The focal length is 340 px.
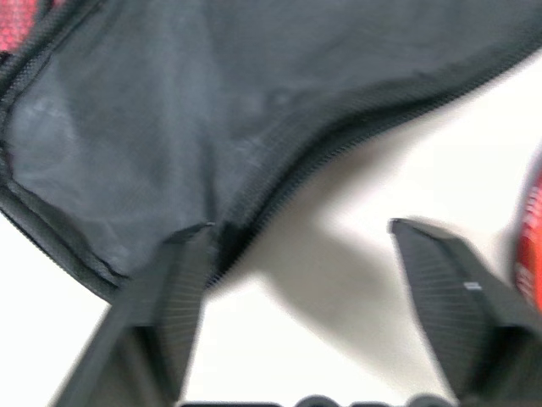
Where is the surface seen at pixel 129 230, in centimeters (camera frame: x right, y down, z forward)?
(-5.3, 1.0, 12.9)

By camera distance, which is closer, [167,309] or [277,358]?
[167,309]

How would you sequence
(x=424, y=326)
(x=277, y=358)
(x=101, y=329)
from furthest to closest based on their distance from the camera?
(x=277, y=358) → (x=424, y=326) → (x=101, y=329)

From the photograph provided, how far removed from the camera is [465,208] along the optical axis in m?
0.110

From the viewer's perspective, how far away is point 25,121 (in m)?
0.147

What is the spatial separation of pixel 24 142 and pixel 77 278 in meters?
0.068

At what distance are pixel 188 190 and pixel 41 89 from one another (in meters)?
0.088

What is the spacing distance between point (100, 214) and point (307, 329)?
9.3 centimetres

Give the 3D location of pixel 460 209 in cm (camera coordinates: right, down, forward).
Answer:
(6.5, 0.2, 11.1)

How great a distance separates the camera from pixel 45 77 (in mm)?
148

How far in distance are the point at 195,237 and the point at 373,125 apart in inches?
2.65

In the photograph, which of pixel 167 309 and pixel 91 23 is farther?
pixel 91 23

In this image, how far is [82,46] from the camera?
0.486 feet

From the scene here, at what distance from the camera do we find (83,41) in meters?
0.148

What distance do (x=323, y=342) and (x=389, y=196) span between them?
5.6 cm

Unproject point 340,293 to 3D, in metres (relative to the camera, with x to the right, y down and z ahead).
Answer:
(0.026, 0.032, 0.117)

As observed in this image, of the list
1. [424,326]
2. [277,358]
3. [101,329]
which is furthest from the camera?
[277,358]

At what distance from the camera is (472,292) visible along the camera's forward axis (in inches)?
2.62

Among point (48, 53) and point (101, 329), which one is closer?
point (101, 329)

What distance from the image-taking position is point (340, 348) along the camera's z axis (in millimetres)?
117

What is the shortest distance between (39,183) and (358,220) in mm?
146

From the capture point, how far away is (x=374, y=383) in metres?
0.113

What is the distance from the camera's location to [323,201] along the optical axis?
0.118 metres
